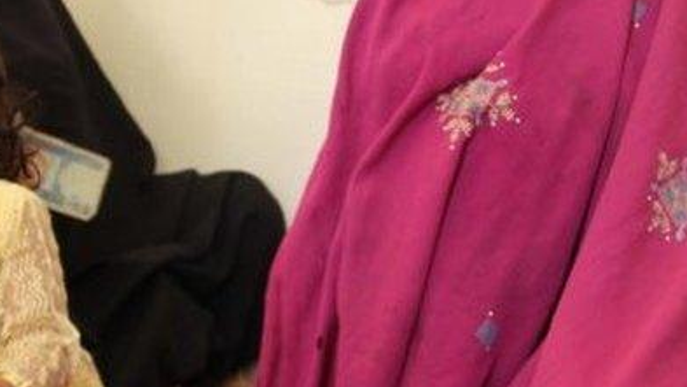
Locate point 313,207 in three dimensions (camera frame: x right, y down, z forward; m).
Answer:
(-0.03, 0.01, 1.99)

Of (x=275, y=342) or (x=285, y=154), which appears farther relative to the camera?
(x=285, y=154)

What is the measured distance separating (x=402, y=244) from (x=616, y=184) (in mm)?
210

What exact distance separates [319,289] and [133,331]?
399mm

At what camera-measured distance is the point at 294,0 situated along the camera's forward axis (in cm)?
256

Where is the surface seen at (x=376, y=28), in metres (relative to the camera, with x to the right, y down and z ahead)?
(0.03, -0.16, 1.98)

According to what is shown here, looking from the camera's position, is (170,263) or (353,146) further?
(170,263)

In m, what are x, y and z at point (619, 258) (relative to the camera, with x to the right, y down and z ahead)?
(0.26, 0.06, 1.86)

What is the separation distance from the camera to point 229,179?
2554mm

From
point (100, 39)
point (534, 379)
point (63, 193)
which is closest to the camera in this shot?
point (534, 379)

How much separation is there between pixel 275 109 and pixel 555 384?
0.89 meters

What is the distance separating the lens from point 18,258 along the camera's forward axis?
1.78m

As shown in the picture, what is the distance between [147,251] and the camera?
2.39 metres

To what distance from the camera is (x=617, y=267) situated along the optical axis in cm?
186

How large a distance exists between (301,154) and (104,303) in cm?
40

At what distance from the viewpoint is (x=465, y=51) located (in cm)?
193

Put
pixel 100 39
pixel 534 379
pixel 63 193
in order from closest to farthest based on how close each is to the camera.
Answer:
1. pixel 534 379
2. pixel 63 193
3. pixel 100 39

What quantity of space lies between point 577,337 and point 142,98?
3.36 feet

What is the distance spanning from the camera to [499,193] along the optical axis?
6.28ft

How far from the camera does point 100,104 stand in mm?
2522

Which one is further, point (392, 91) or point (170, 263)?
point (170, 263)

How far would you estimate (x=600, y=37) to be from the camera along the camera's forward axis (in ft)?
6.31

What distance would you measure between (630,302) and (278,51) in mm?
860
